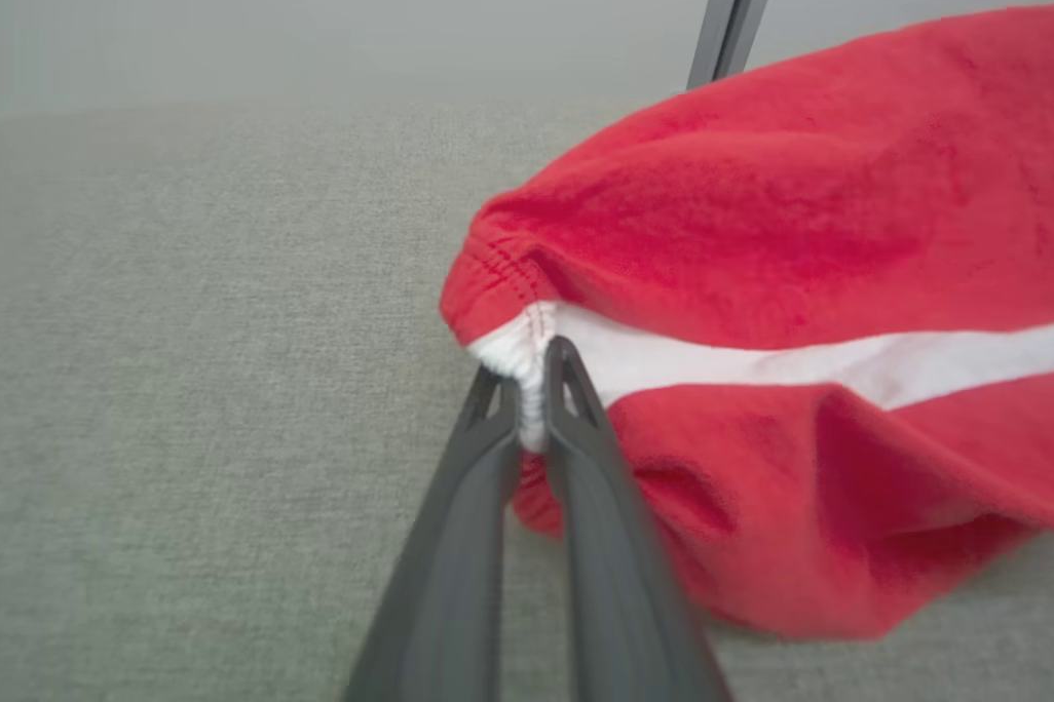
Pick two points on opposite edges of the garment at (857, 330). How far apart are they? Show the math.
Actual size ~ 14.2 cm
Edge pixels: (800, 58), (916, 607)
Apparent size = sqrt((916 - 800)**2 + (607 - 58)**2) = 561 px
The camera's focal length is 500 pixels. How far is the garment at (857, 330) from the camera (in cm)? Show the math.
Depth = focal length * actual size / apparent size = 500 * 14.2 / 561 = 12.7 cm
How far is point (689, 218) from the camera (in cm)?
12.5
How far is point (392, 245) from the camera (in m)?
0.196
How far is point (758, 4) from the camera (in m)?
0.529
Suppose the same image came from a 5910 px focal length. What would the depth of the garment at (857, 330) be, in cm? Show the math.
Depth = focal length * actual size / apparent size = 5910 * 14.2 / 561 = 149.6 cm
